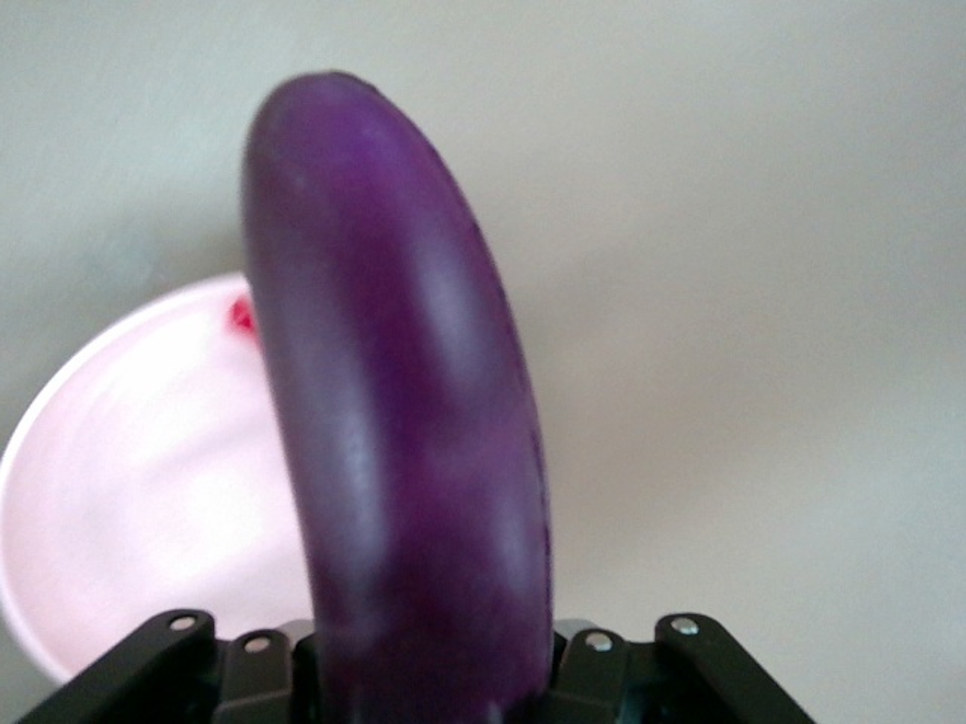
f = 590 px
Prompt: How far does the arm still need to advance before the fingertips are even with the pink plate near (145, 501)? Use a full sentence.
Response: The remaining forward travel before the fingers are even with the pink plate near (145, 501) is 6 cm.

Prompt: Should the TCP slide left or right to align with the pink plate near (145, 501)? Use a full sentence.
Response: Measured against the claw, the pink plate near (145, 501) lies left.

